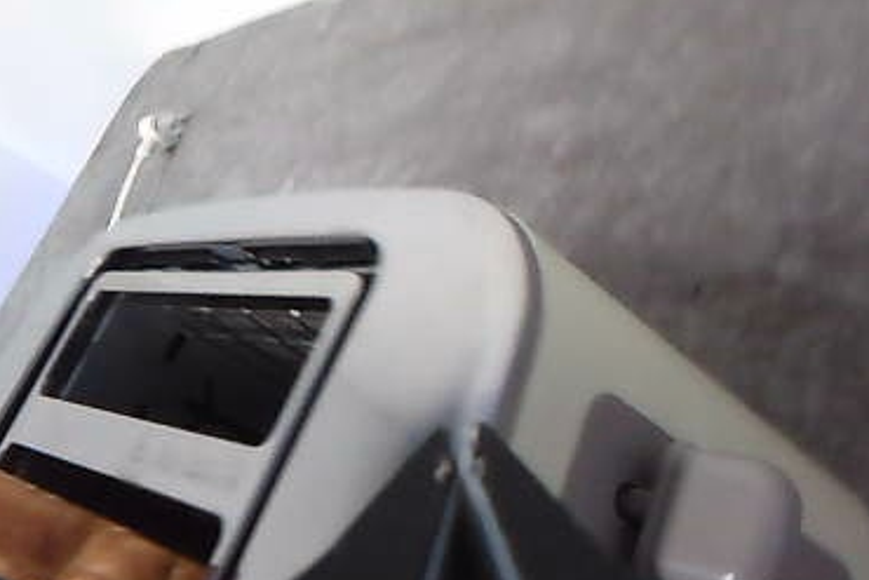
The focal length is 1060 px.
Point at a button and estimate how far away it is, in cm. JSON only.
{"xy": [719, 531], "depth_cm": 20.0}
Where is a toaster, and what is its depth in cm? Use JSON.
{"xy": [466, 325], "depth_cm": 20.8}
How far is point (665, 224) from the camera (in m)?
0.457
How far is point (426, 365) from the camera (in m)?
0.208
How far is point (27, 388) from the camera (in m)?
0.343
